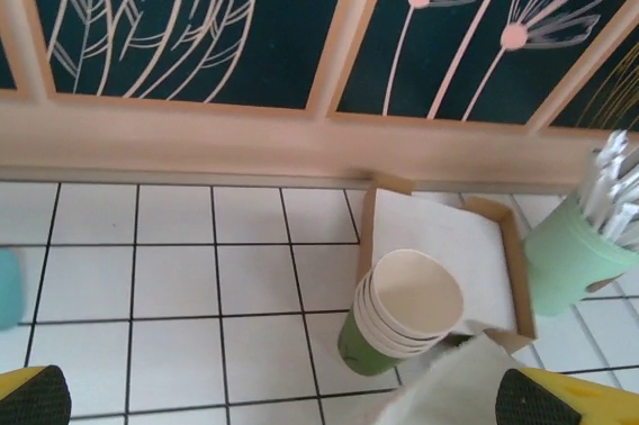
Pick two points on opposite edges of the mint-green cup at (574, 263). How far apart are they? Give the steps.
Physical size ≈ 10.4 cm
Edges: (546, 218), (591, 291)
Size in pixels = √((591 - 546)² + (291 - 218)²) = 86 px
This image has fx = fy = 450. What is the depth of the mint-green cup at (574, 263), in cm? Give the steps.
Distance = focal length · physical size / size in pixels = 450 · 10.4 / 86 = 54.4 cm
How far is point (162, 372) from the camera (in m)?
0.467
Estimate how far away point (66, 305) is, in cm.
48.9
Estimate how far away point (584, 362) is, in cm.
57.5
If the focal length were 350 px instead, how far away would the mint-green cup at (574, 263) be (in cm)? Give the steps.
Distance = focal length · physical size / size in pixels = 350 · 10.4 / 86 = 42.3 cm
